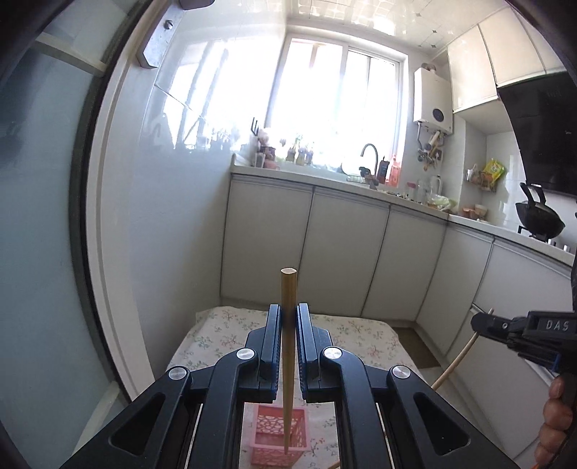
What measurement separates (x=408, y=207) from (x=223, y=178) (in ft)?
3.046

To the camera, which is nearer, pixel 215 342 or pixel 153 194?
pixel 153 194

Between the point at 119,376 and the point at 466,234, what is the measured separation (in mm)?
1351

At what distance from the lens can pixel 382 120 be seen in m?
1.508

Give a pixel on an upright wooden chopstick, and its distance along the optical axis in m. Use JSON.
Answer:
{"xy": [287, 346], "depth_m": 0.125}

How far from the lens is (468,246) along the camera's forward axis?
2.810 feet

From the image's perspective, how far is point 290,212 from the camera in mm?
1056

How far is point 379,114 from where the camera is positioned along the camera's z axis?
149.6cm

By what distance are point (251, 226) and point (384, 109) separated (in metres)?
1.536

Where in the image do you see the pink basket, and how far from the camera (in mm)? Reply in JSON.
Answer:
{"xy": [277, 438], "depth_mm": 284}

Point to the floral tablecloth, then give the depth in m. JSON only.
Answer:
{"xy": [360, 336], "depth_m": 0.634}

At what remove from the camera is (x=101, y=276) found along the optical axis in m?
0.169

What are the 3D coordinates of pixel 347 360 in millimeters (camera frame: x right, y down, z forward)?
(21, 39, 74)

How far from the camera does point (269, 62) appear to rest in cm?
119.3

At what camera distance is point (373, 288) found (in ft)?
3.823

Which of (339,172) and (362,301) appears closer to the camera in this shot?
(362,301)

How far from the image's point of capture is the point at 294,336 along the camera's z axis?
0.123 m

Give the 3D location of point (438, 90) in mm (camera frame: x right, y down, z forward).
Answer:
(1223, -1340, 1135)

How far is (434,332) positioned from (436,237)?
547 millimetres

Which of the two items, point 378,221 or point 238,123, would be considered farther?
point 378,221
